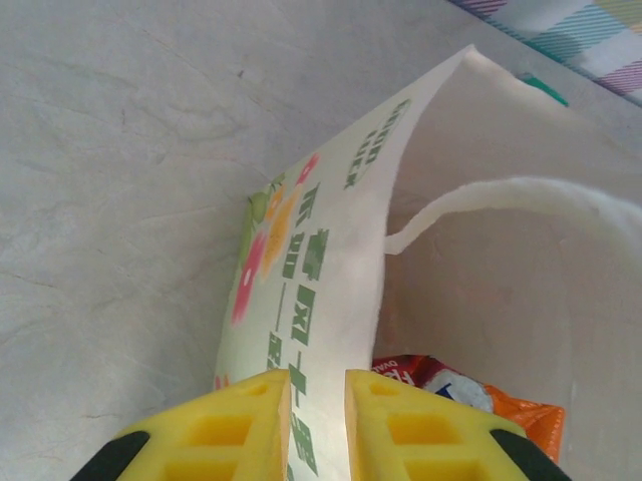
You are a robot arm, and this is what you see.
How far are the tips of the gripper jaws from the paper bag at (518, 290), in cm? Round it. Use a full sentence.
The paper bag at (518, 290) sits 19 centimeters from the gripper's fingertips.
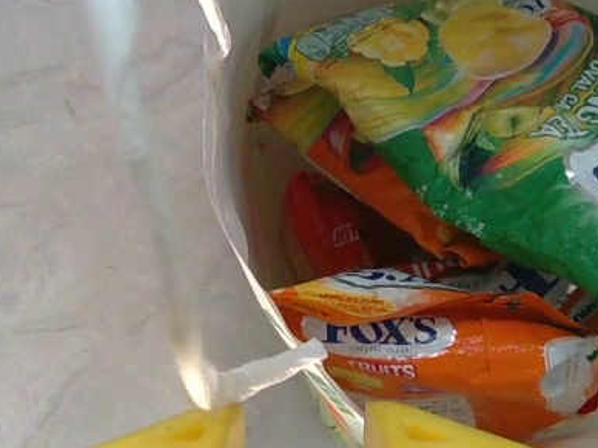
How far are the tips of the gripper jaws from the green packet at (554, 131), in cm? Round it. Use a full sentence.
The green packet at (554, 131) sits 13 centimeters from the gripper's fingertips.
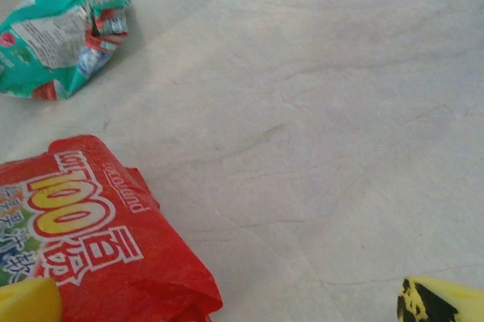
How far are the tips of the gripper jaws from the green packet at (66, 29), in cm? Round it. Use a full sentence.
The green packet at (66, 29) sits 26 centimeters from the gripper's fingertips.
